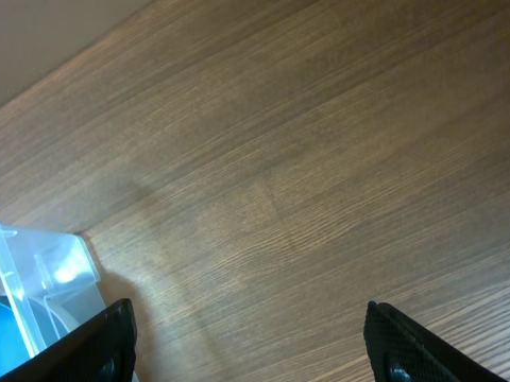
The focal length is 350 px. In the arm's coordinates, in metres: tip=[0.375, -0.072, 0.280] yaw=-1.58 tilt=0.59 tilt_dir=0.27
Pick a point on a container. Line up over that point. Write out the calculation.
Container: at (27, 261)
Where the gripper would land: (308, 257)
Gap right in the image ≈ -0.267 m
Gap up in the image ≈ -0.005 m
Image right, in the arm's axes = (cos(yaw), sin(yaw)) = (cos(-1.58), sin(-1.58)) = (-0.009, -1.000)
Image up, in the arm's axes = (-sin(yaw), cos(yaw)) = (1.000, -0.009)
Move = gap right × image right + gap up × image up = -0.267 × (-0.009, -1.000) + (-0.005) × (1.000, -0.009) = (-0.003, 0.267) m
Target = tip + move = (0.375, -0.072) + (-0.003, 0.267) = (0.372, 0.195) m
Distance to move = √((-0.003)² + 0.267²) = 0.267 m
Lined up already (within 0.02 m)? 0.267 ≥ 0.02, so no
